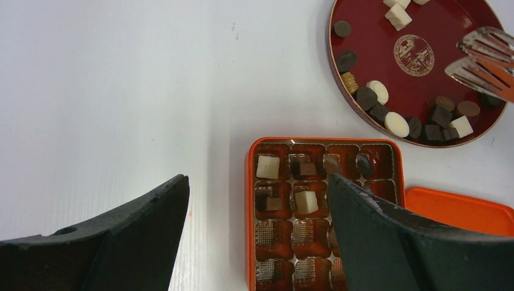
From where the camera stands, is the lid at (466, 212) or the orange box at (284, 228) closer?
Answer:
orange box
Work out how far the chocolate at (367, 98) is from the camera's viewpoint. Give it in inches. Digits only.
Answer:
14.1
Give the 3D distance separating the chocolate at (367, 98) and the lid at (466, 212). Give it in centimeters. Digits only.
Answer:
22.0
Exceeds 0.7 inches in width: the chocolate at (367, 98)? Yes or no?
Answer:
yes
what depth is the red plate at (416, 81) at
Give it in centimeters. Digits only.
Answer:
39.5
